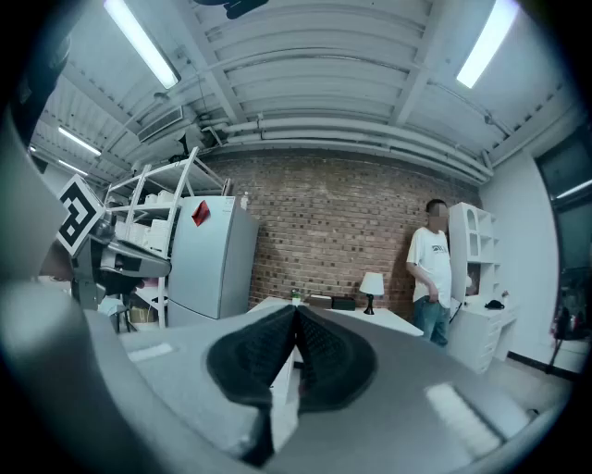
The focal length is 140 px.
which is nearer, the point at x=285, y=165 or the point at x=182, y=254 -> The point at x=182, y=254 is the nearer one.
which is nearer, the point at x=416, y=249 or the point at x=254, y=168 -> The point at x=416, y=249 is the nearer one.
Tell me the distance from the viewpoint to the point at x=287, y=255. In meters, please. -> About 1.43 m from the camera.
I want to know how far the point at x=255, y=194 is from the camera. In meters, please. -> That's 1.61 m.
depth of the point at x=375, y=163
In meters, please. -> The depth is 1.52 m.
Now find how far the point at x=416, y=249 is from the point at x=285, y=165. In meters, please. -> I'd say 1.68 m.
